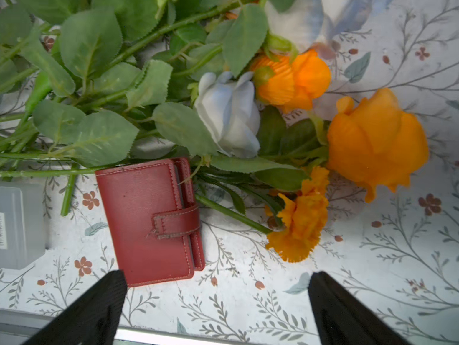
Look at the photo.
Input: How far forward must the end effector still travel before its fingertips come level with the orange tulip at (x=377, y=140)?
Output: 6.7 cm
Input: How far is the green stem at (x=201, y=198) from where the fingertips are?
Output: 9.3 cm
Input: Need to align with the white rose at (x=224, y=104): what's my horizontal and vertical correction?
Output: 0.3 cm to the right, 6.3 cm up
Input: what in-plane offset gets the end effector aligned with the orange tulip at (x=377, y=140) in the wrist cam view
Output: 10.7 cm to the right, 4.3 cm up
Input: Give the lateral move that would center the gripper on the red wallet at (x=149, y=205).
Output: 6.1 cm to the left
